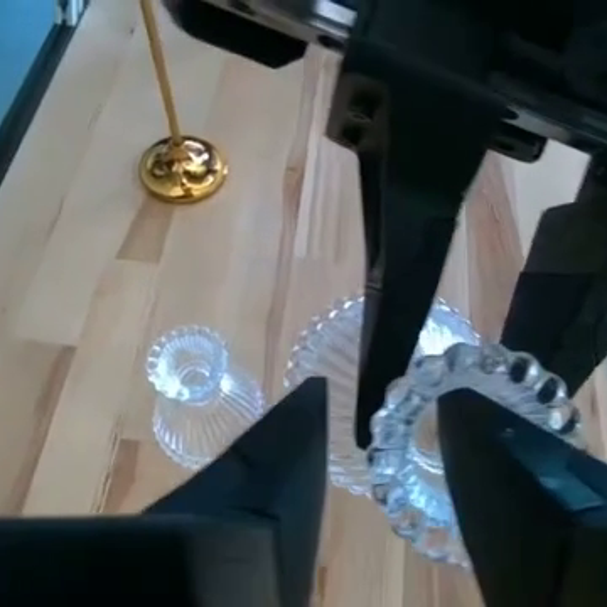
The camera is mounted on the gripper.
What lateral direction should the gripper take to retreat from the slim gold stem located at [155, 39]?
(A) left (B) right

(B) right

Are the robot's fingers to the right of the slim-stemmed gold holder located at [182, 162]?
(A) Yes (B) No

(A) Yes

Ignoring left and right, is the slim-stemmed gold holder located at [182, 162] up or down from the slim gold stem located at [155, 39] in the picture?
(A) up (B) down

(B) down

